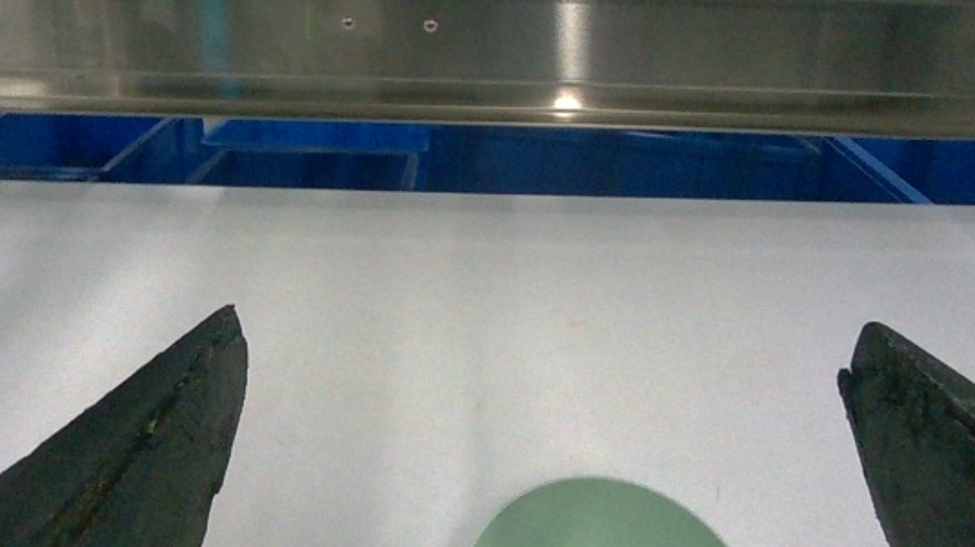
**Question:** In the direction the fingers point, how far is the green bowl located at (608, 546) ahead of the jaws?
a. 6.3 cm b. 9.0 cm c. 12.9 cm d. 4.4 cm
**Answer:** c

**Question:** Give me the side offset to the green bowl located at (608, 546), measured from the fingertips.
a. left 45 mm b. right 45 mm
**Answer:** b

